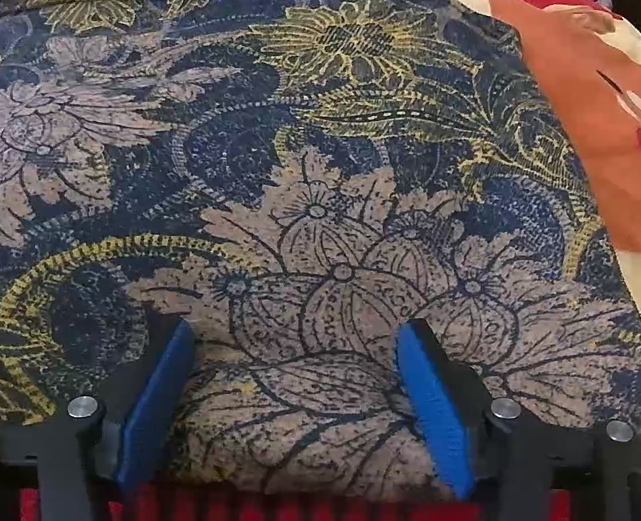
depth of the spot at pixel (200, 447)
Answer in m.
0.096 m

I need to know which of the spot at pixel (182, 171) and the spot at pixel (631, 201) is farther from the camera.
The spot at pixel (631, 201)

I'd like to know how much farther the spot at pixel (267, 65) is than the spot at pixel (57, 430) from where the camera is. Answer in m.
0.110 m

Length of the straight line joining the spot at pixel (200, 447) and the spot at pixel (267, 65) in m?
0.159 m

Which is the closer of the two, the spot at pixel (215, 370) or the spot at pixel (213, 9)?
The spot at pixel (215, 370)

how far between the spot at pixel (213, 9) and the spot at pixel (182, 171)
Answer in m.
0.122 m

